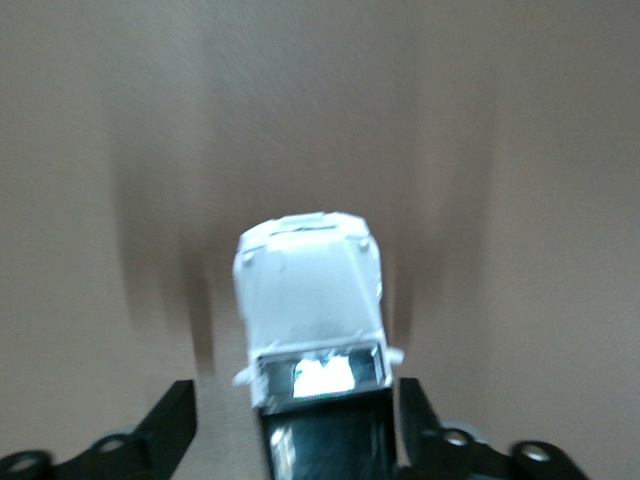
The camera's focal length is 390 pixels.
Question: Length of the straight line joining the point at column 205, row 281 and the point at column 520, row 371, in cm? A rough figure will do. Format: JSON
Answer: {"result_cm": 15}

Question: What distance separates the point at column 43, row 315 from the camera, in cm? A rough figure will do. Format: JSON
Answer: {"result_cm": 15}

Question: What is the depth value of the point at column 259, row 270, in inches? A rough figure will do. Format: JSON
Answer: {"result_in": 5}

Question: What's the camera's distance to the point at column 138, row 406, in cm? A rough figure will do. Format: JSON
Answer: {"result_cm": 16}

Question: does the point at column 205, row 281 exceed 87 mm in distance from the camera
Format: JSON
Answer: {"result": true}

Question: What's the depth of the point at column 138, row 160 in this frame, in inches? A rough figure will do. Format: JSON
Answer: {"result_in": 6}

